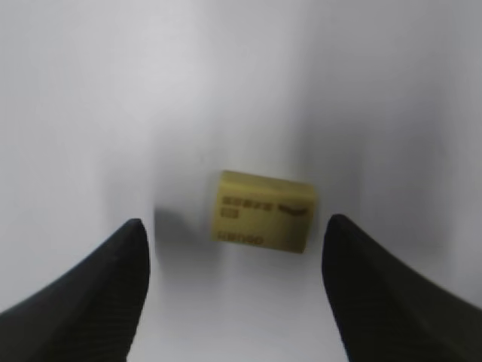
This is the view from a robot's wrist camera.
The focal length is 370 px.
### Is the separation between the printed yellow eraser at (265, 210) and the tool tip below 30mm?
yes

